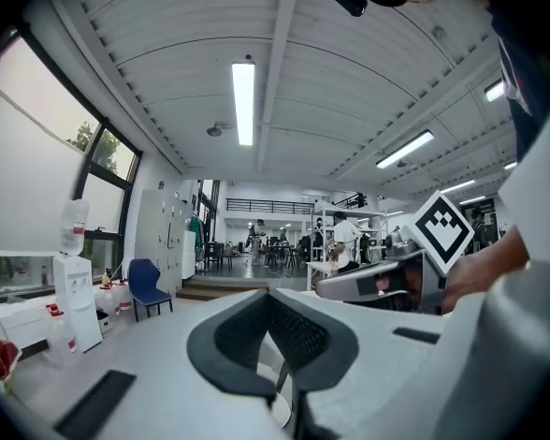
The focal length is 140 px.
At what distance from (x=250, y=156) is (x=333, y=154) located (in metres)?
1.830

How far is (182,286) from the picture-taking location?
2.200 m

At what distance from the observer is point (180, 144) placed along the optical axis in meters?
2.223

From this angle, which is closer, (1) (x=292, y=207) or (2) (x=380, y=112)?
(2) (x=380, y=112)

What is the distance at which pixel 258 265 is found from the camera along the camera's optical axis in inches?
152.01

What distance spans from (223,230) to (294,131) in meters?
2.929

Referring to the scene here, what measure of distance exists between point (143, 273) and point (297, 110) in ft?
9.647

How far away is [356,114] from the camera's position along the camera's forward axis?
176.4 centimetres

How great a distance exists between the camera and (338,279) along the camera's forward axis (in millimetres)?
155

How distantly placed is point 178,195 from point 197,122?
1.255m

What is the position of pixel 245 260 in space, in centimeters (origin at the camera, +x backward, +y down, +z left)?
(-384.4, 115.0, 82.6)

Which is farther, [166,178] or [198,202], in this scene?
[198,202]

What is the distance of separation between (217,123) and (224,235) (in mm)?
2702

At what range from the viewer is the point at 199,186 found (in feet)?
12.474

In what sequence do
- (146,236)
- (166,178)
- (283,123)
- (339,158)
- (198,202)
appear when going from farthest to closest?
(198,202) > (339,158) > (166,178) > (283,123) > (146,236)

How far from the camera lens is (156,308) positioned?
4.579 ft

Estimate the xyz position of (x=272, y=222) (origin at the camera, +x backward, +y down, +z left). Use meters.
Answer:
(-3.984, 0.066, 0.065)

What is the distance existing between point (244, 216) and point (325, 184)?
7.517 feet

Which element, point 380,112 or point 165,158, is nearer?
point 380,112

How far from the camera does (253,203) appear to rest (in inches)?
152.70

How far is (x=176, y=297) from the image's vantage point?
1.931 metres

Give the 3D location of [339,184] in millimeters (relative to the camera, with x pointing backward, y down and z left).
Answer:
(-3457, -907, -1653)

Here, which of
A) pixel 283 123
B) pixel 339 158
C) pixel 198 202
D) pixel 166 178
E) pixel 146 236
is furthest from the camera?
pixel 198 202
